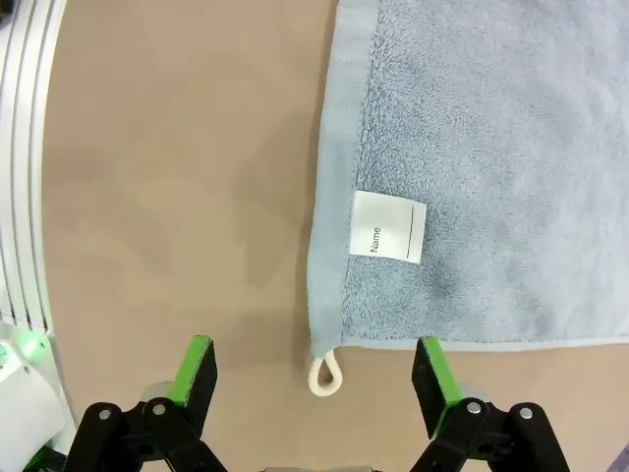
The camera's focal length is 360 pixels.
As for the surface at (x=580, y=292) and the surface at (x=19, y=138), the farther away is the surface at (x=19, y=138).
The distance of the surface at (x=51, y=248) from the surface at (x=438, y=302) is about 214mm.
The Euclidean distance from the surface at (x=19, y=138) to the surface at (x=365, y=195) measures 358mm.
